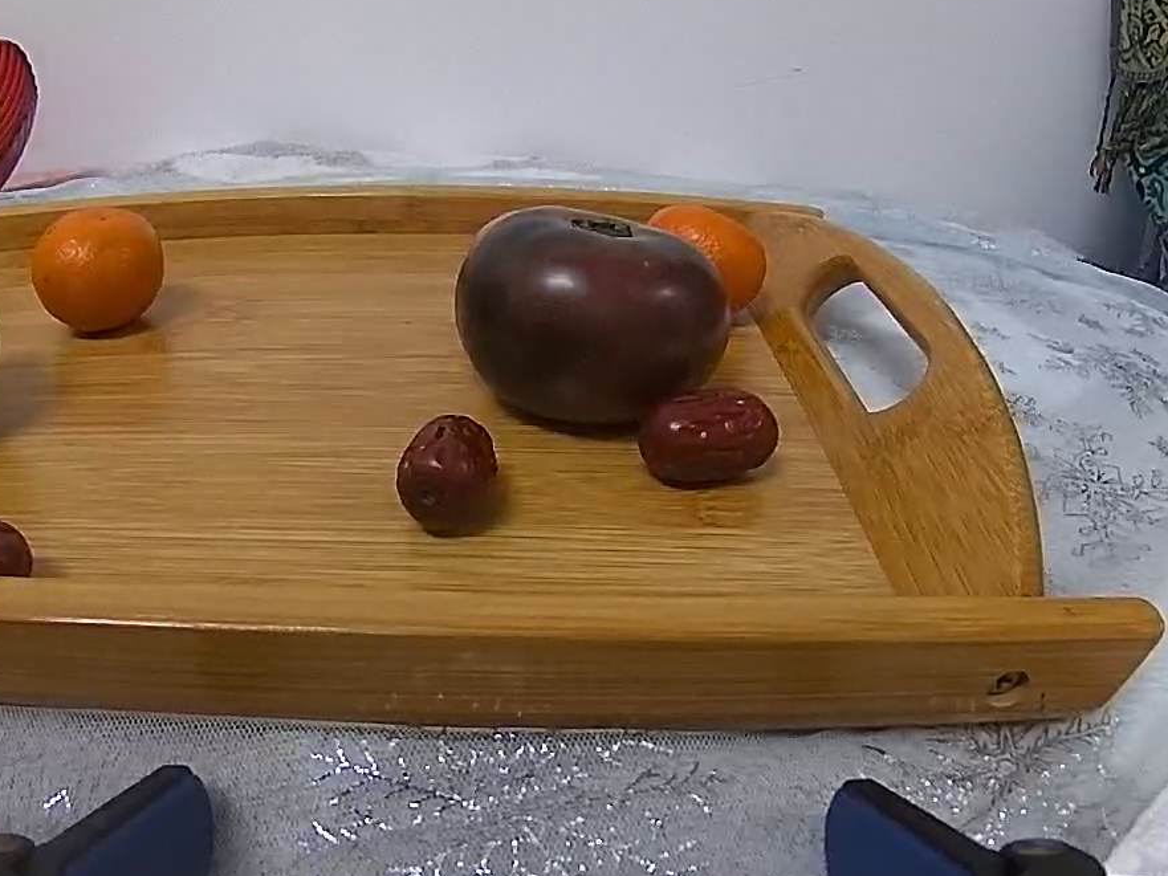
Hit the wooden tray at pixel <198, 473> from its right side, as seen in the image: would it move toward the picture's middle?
No.
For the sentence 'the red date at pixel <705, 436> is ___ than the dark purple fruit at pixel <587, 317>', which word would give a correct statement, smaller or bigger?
Smaller.
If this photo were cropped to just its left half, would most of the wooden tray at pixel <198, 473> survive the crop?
Yes.
